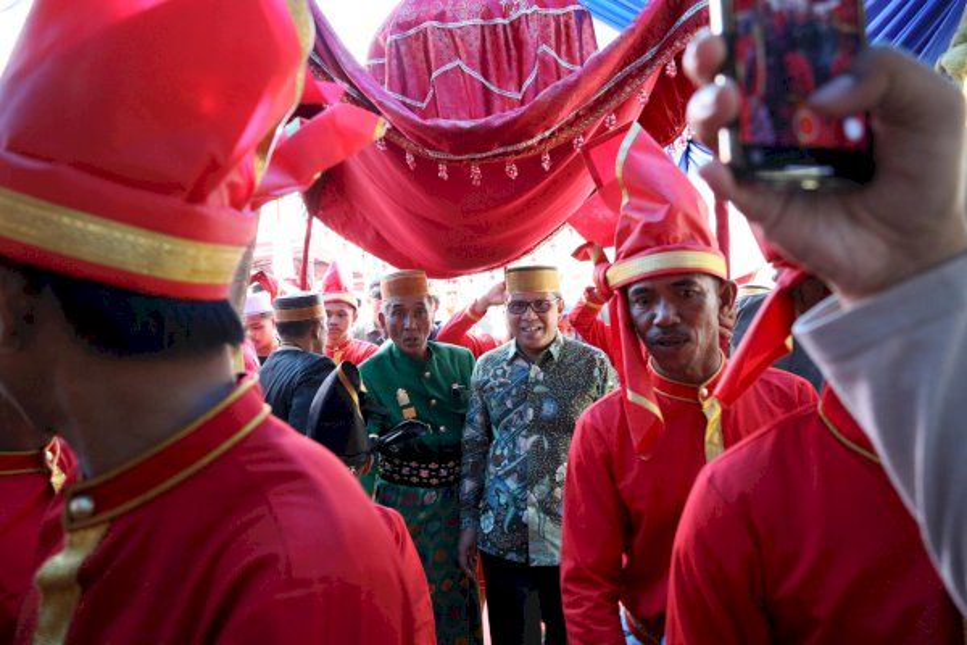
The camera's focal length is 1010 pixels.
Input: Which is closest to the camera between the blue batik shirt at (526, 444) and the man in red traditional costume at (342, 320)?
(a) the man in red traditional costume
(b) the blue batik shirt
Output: (b) the blue batik shirt
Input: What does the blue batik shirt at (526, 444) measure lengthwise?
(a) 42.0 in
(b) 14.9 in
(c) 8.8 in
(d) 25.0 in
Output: (d) 25.0 in
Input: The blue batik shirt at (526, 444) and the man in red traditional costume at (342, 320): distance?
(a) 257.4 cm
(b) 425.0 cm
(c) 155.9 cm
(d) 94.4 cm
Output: (c) 155.9 cm
